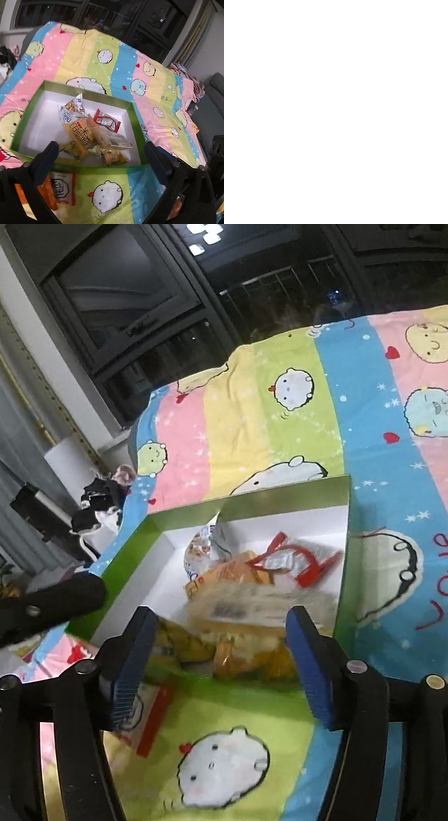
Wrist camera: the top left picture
depth check: the point at column 141, row 188 beyond the quilt located at column 85, row 57?
A) Yes B) No

B

Looking at this photo, what's the depth of the point at column 16, row 78?
A) 154 mm B) 376 mm C) 240 mm

C

What's the distance to the point at column 134, row 79 from the camera position?
A) 544 mm B) 1484 mm C) 898 mm

A

what's the gap in depth from the point at column 70, row 73 to the point at column 145, row 47
A) 492 mm B) 803 mm

B

Compute the depth of the point at column 146, row 80 in camera coordinates.
A) 2487 mm B) 573 mm C) 935 mm D) 1525 mm

B

What distance is the point at column 43, row 96 from the camera at?
A) 471 mm B) 250 mm

B

Tell me how far it is between the point at column 70, row 73 and the quilt located at column 85, row 57.
A) 97 mm B) 65 mm

A

